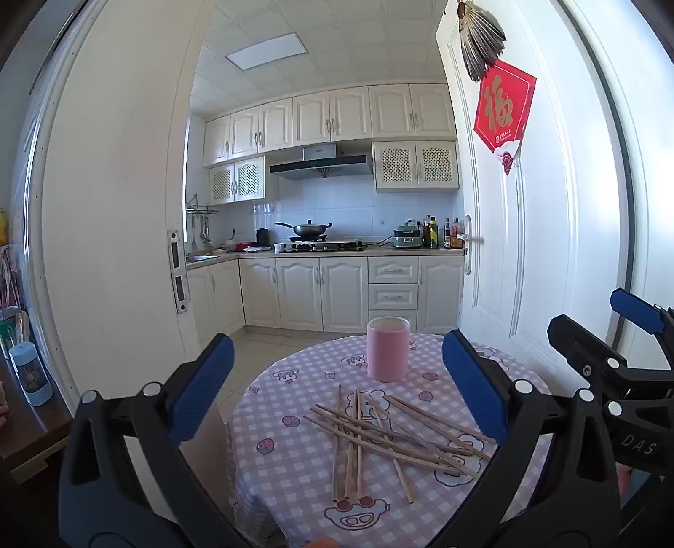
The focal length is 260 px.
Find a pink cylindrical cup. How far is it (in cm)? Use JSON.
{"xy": [388, 354], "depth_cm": 44.2}
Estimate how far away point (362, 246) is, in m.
2.345
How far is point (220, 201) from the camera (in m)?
2.604
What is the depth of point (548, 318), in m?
0.474
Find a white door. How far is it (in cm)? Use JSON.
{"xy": [518, 236], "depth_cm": 61.4}
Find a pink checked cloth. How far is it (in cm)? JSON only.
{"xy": [287, 468], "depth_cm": 24.6}
